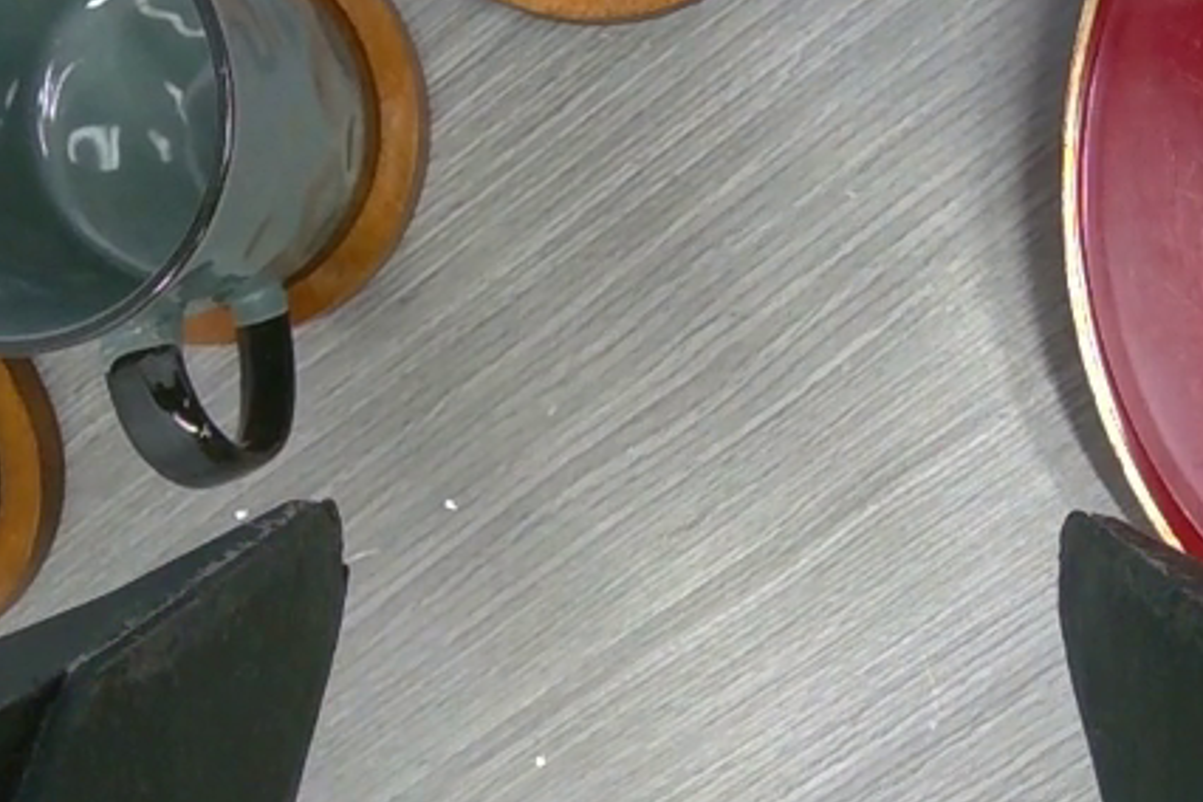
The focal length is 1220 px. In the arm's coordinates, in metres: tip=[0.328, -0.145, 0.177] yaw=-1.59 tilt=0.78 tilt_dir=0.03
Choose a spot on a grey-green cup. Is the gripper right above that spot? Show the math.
Grey-green cup: pixel (55, 100)
Where the gripper would land: (736, 395)
Error right in the image ≈ -0.160 m
Error up in the image ≈ 0.071 m
Image right, in the arm's axes = (cos(yaw), sin(yaw)) = (cos(-1.59), sin(-1.59)) = (-0.019, -1.000)
Image up, in the arm's axes = (-sin(yaw), cos(yaw)) = (1.000, -0.019)
Move = error right * image right + error up * image up = -0.160 * (-0.019, -1.000) + 0.071 * (1.000, -0.019) = (0.074, 0.159) m
New position = tip + move = (0.328, -0.145) + (0.074, 0.159) = (0.402, 0.014) m
Length of the move = sqrt(0.074^2 + 0.159^2) = 0.175 m
Lined up (within 0.02 m)? 0.175 >= 0.02, so no
